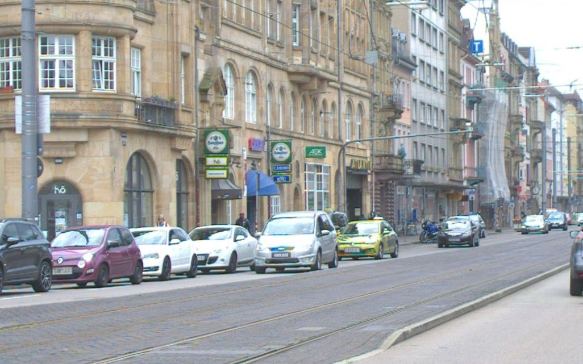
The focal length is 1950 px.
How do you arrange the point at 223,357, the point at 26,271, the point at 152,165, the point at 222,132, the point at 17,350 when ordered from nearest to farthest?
1. the point at 223,357
2. the point at 17,350
3. the point at 26,271
4. the point at 152,165
5. the point at 222,132

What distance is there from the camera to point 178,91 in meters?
68.7

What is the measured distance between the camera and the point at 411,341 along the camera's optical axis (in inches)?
916

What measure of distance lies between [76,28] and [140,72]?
274 centimetres

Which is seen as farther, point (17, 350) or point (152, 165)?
point (152, 165)

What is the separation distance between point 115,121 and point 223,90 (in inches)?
532

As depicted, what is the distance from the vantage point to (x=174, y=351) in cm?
2108

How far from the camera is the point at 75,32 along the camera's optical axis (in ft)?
203

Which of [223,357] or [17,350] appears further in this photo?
[17,350]

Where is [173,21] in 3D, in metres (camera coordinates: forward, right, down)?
(68.61, -4.16, -5.62)

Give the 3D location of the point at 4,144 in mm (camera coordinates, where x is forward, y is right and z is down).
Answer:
(63910, -9424, -1218)

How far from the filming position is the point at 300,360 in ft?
64.8

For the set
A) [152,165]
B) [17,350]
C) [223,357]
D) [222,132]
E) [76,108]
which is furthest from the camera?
[222,132]

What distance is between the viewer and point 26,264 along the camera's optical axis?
3978cm

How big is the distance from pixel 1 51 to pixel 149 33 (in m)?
4.84

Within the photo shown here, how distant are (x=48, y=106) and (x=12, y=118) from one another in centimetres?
1071

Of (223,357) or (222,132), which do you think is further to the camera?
(222,132)

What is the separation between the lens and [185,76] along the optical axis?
226ft

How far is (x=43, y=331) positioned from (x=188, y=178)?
4454cm

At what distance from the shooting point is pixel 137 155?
6303 centimetres

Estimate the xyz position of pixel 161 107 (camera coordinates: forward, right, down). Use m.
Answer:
(65.01, -4.33, -2.47)

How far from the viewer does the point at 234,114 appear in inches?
3036

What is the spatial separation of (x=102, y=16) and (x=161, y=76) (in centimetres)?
626
